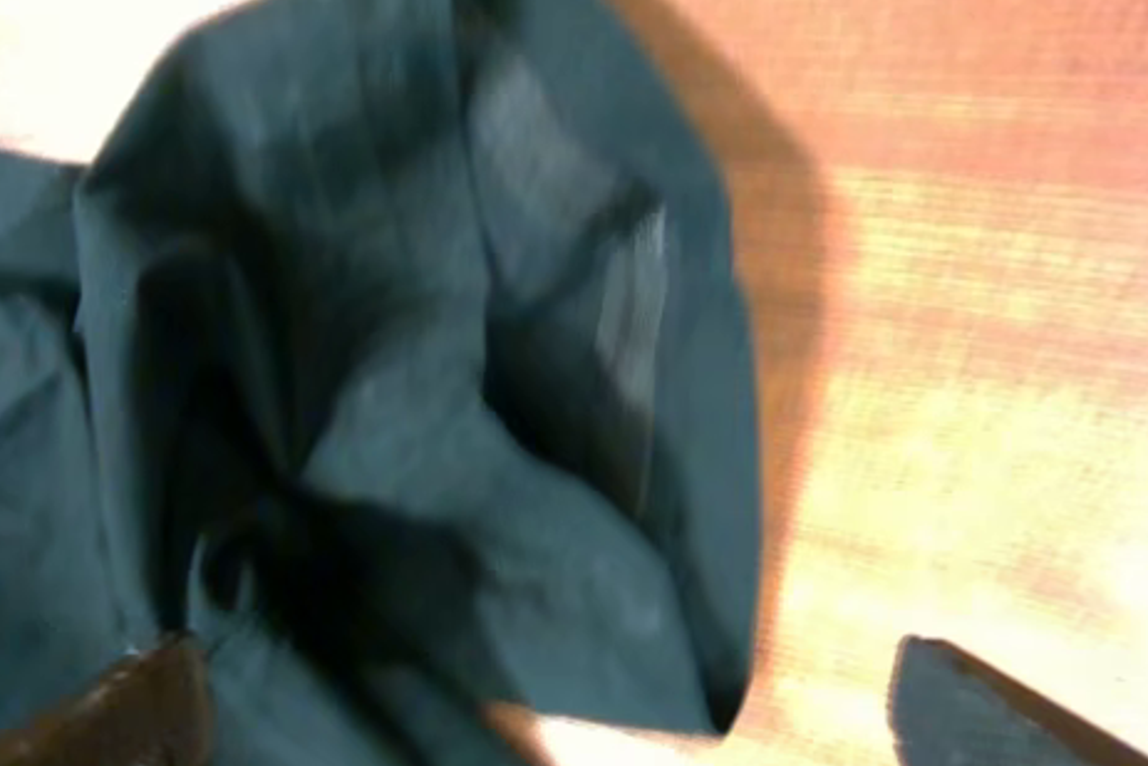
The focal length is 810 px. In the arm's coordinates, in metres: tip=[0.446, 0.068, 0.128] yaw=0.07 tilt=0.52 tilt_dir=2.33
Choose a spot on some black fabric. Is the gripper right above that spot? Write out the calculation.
Black fabric: pixel (281, 385)
Where the gripper would land: (731, 496)
Error right in the image ≈ -0.119 m
Error up in the image ≈ 0.028 m
Image right, in the arm's axes = (cos(yaw), sin(yaw)) = (cos(0.07), sin(0.07)) = (0.998, 0.070)
Image up, in the arm's axes = (-sin(yaw), cos(yaw)) = (-0.070, 0.998)
Move = error right * image right + error up * image up = -0.119 * (0.998, 0.070) + 0.028 * (-0.070, 0.998) = (-0.121, 0.020) m
New position = tip + move = (0.446, 0.068) + (-0.121, 0.020) = (0.325, 0.088) m
Distance to move = sqrt((-0.121)^2 + 0.020^2) = 0.123 m
Lined up (within 0.02 m)? 0.123 >= 0.02, so no
